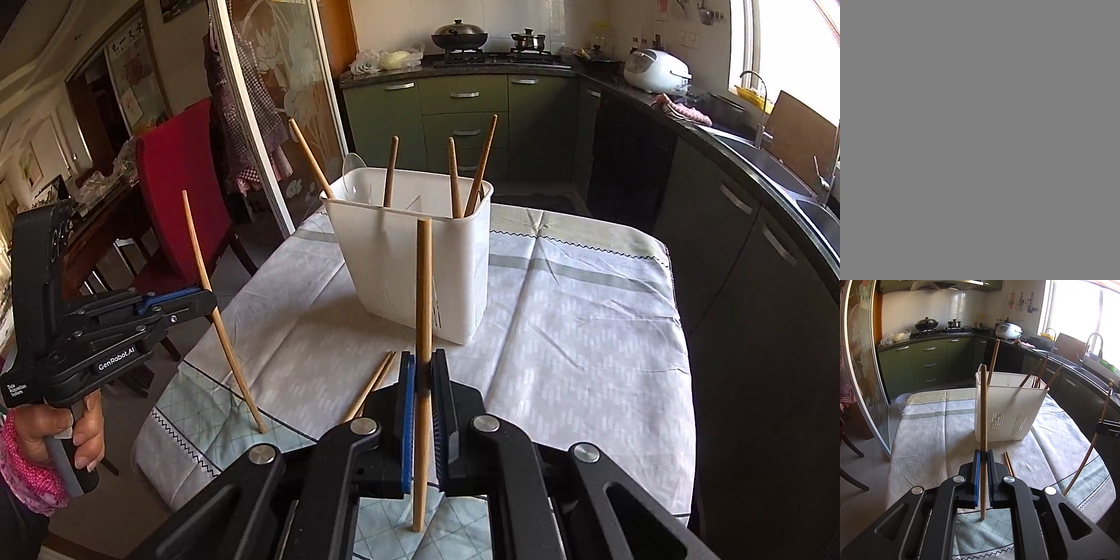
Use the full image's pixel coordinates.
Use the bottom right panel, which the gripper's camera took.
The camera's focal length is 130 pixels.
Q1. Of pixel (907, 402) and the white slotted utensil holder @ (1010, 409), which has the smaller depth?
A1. Should be the white slotted utensil holder @ (1010, 409).

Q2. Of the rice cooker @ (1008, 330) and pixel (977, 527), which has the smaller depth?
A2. Should be pixel (977, 527).

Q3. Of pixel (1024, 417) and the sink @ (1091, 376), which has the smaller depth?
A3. Should be pixel (1024, 417).

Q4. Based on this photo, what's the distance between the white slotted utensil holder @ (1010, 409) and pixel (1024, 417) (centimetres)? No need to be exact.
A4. About 5 centimetres.

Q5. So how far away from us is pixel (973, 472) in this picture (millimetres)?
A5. Roughly 89 millimetres from the viewpoint.

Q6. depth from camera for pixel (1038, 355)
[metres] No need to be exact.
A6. Close to 0.92 metres.

